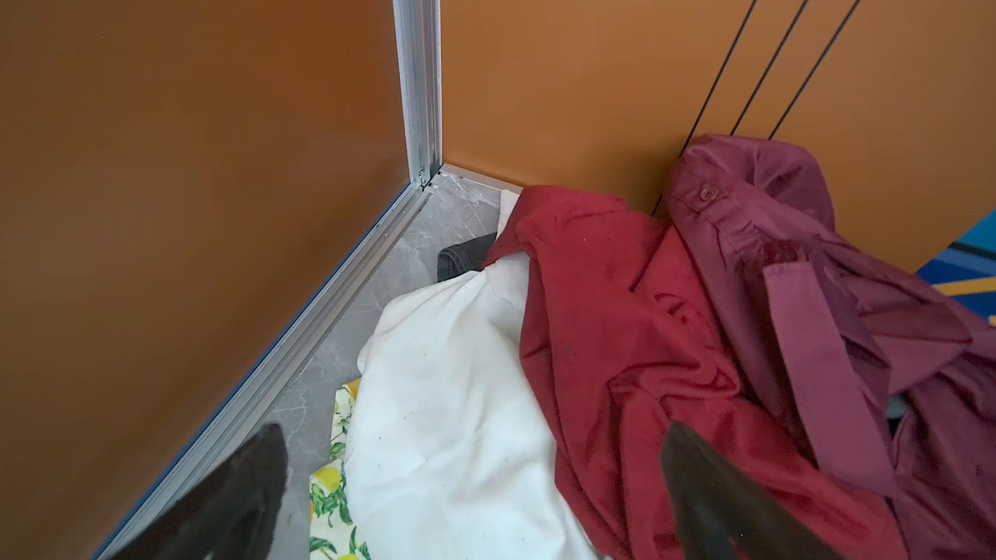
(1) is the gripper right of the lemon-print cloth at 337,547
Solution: Yes.
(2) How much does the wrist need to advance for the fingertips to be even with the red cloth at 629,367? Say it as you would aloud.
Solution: Thirteen centimetres.
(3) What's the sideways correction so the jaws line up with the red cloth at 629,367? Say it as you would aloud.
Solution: Ten centimetres to the right.
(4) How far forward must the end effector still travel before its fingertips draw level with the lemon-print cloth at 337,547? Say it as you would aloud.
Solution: Eight centimetres.
